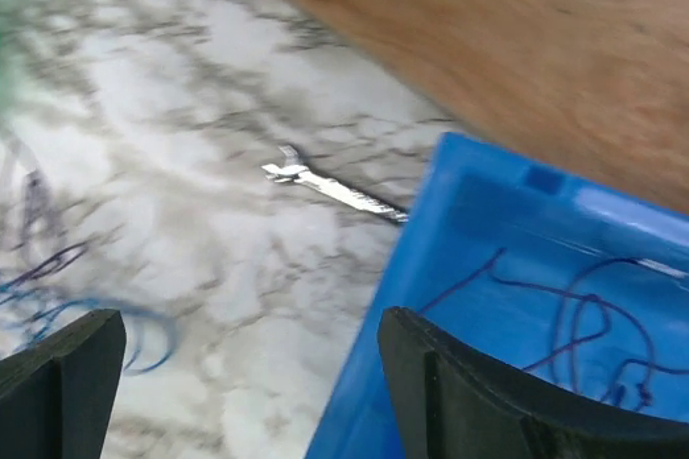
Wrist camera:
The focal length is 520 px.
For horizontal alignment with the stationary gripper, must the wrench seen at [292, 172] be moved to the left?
yes

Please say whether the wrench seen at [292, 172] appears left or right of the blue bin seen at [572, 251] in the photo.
left

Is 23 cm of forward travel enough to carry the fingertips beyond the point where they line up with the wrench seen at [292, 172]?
yes

